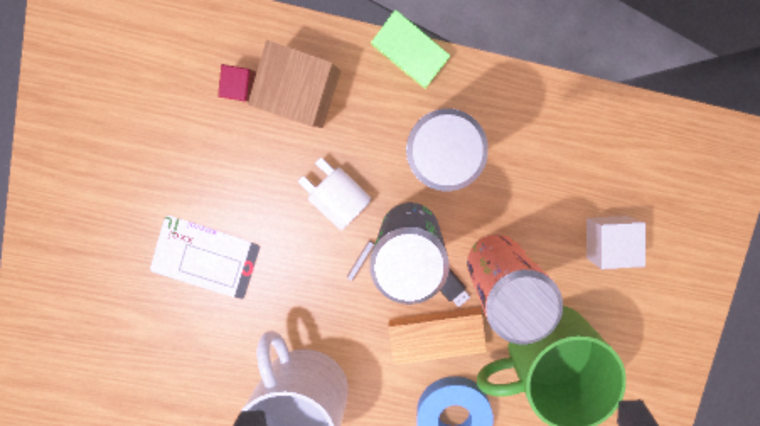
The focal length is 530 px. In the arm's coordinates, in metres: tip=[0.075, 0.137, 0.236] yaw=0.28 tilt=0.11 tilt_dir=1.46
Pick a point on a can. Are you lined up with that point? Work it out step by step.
Can: pixel (410, 255)
Spot straight below the gripper: (425, 255)
Gap right in the image ≈ -0.010 m
Gap up in the image ≈ 0.001 m
Image right, in the arm's axes = (cos(yaw), sin(yaw)) = (cos(0.28), sin(0.28)) = (0.961, 0.276)
Image up, in the arm's axes = (-sin(yaw), cos(yaw)) = (-0.276, 0.961)
Move = gap right * image right + gap up * image up = -0.010 * (0.961, 0.276) + 0.001 * (-0.276, 0.961) = (-0.010, -0.002) m
Target = tip + move = (0.075, 0.137) + (-0.010, -0.002) = (0.065, 0.135) m
Distance to move = sqrt((-0.010)^2 + (-0.002)^2) = 0.010 m
Lined up (within 0.02 m)? 0.010 < 0.02, so yes
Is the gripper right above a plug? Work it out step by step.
Plug: pixel (454, 290)
Spot straight below the gripper: (425, 255)
Gap right in the image ≈ 0.027 m
Gap up in the image ≈ -0.064 m
Image right, in the arm's axes = (cos(yaw), sin(yaw)) = (cos(0.28), sin(0.28)) = (0.961, 0.276)
Image up, in the arm's axes = (-sin(yaw), cos(yaw)) = (-0.276, 0.961)
Move = gap right * image right + gap up * image up = 0.027 * (0.961, 0.276) + (-0.064) * (-0.276, 0.961) = (0.044, -0.054) m
Target = tip + move = (0.075, 0.137) + (0.044, -0.054) = (0.119, 0.083) m
Distance to move = sqrt(0.044^2 + (-0.054)^2) = 0.070 m
Lined up (within 0.02 m)? 0.070 >= 0.02, so no
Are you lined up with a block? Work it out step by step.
Block: pixel (437, 335)
Spot straight below the gripper: (425, 255)
Gap right in the image ≈ 0.010 m
Gap up in the image ≈ -0.102 m
Image right, in the arm's axes = (cos(yaw), sin(yaw)) = (cos(0.28), sin(0.28)) = (0.961, 0.276)
Image up, in the arm's axes = (-sin(yaw), cos(yaw)) = (-0.276, 0.961)
Move = gap right * image right + gap up * image up = 0.010 * (0.961, 0.276) + (-0.102) * (-0.276, 0.961) = (0.038, -0.095) m
Target = tip + move = (0.075, 0.137) + (0.038, -0.095) = (0.113, 0.042) m
Distance to move = sqrt(0.038^2 + (-0.095)^2) = 0.102 m
Lined up (within 0.02 m)? 0.102 >= 0.02, so no
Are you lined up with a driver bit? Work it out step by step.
Driver bit: pixel (361, 260)
Spot straight below the gripper: (425, 255)
Gap right in the image ≈ -0.055 m
Gap up in the image ≈ -0.033 m
Image right, in the arm's axes = (cos(yaw), sin(yaw)) = (cos(0.28), sin(0.28)) = (0.961, 0.276)
Image up, in the arm's axes = (-sin(yaw), cos(yaw)) = (-0.276, 0.961)
Move = gap right * image right + gap up * image up = -0.055 * (0.961, 0.276) + (-0.033) * (-0.276, 0.961) = (-0.044, -0.047) m
Target = tip + move = (0.075, 0.137) + (-0.044, -0.047) = (0.031, 0.090) m
Distance to move = sqrt((-0.044)^2 + (-0.047)^2) = 0.064 m
Lined up (within 0.02 m)? 0.064 >= 0.02, so no
